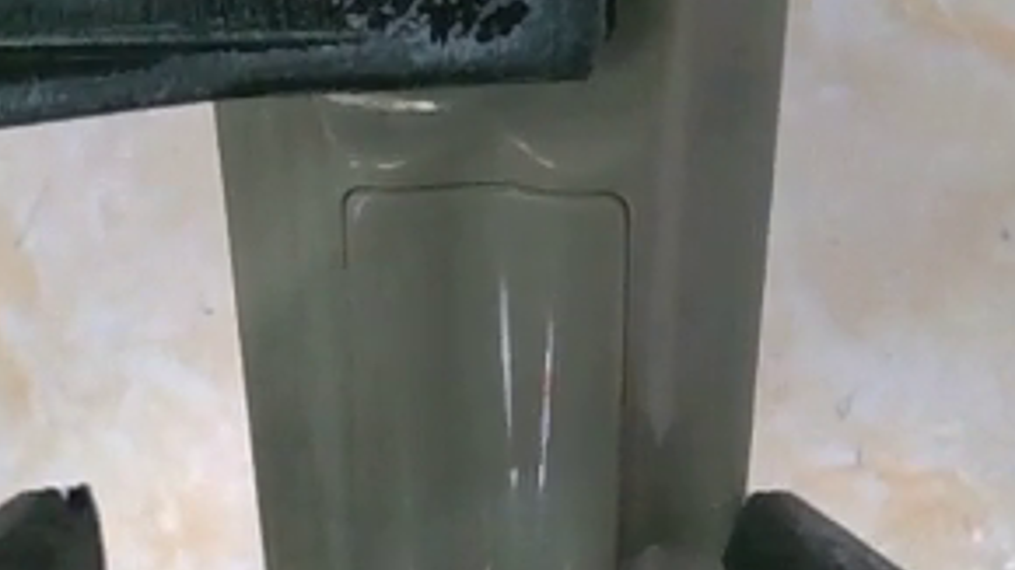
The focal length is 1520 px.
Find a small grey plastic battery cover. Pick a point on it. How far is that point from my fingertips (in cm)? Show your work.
Where the fingertips would meet: pixel (408, 516), depth ≈ 14.9 cm
Small grey plastic battery cover: pixel (495, 236), depth ≈ 12.5 cm
Forward = object depth - fingertip depth = 12.5 - 14.9 = -2.4 cm
Right of the fingertips ≈ 0.8 cm
Down from the fingertips ≈ -2.6 cm
Total distance = √(forward² + right² + down²) = √((-2.4)² + 0.8² + (-2.6)²) = 3.6 cm
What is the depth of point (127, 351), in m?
0.36
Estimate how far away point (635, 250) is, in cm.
12.6
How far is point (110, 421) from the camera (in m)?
0.37
